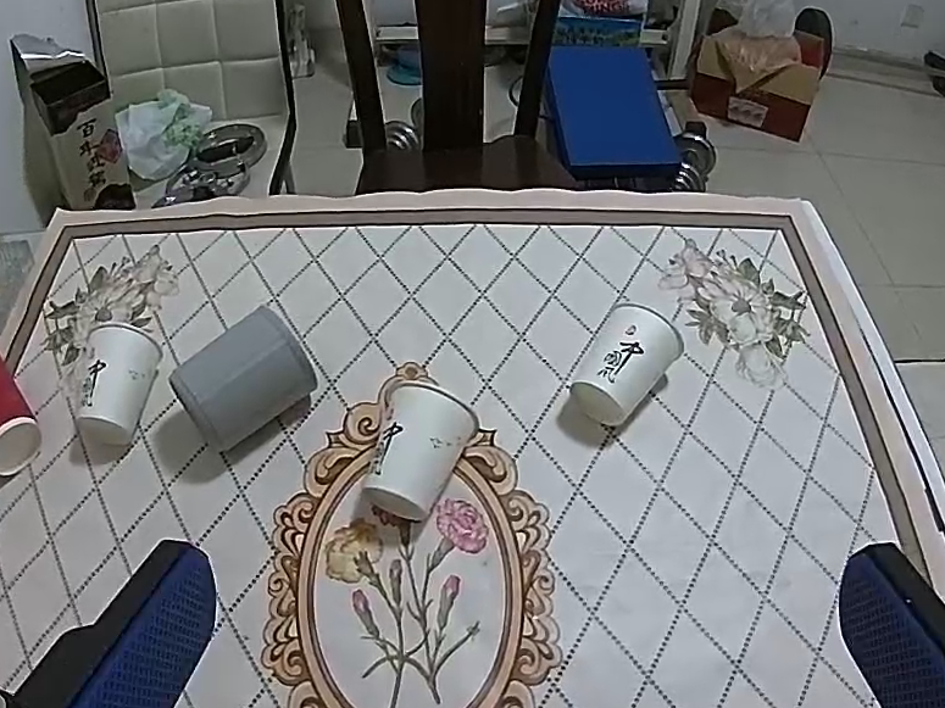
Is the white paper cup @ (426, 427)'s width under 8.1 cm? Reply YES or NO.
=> YES
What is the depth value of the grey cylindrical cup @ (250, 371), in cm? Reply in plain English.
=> The distance from the camera to the grey cylindrical cup @ (250, 371) is 56.8 cm.
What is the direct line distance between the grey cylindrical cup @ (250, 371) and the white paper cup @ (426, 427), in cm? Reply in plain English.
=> As the crow flies, the grey cylindrical cup @ (250, 371) to the white paper cup @ (426, 427) is 14.9 cm.
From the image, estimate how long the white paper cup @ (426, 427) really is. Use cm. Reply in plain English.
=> Measured end to end, the white paper cup @ (426, 427) is approximately 10.1 cm.
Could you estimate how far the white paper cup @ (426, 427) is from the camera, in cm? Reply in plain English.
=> The white paper cup @ (426, 427) is at a depth of 55.8 cm.
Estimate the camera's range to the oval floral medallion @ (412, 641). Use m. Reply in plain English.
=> The oval floral medallion @ (412, 641) has a depth from the camera of 0.508 m.
